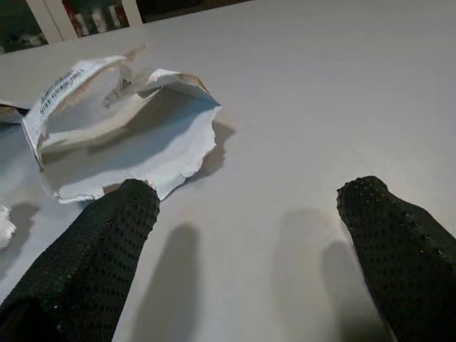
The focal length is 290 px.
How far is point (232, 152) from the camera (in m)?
0.159
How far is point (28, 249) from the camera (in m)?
0.123
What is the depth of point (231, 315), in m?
0.089
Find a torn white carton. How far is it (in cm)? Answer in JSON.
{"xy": [108, 125], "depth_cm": 19.4}
